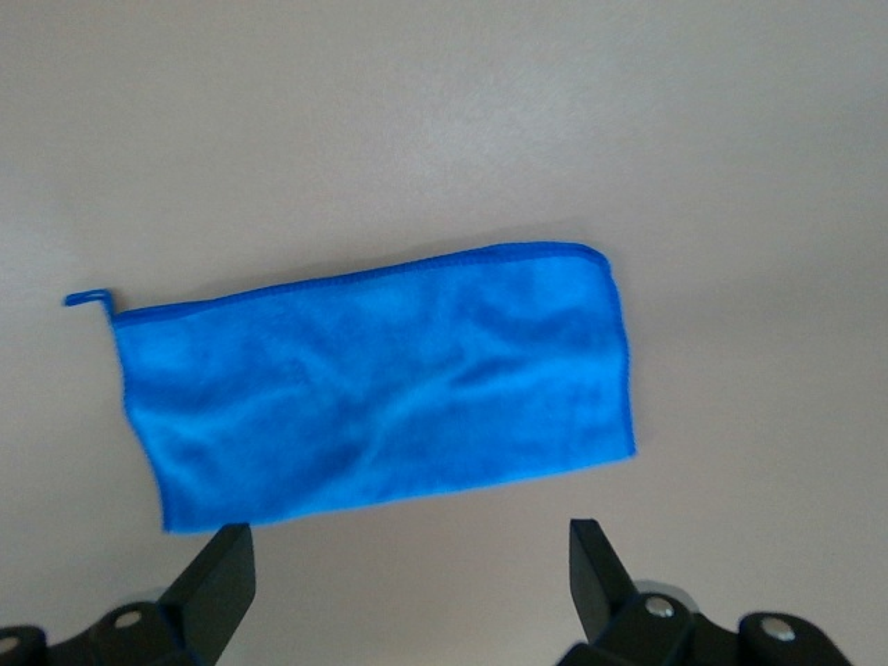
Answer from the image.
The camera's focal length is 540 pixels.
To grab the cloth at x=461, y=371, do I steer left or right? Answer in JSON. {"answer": "right"}
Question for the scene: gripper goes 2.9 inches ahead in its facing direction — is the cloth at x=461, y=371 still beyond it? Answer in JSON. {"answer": true}
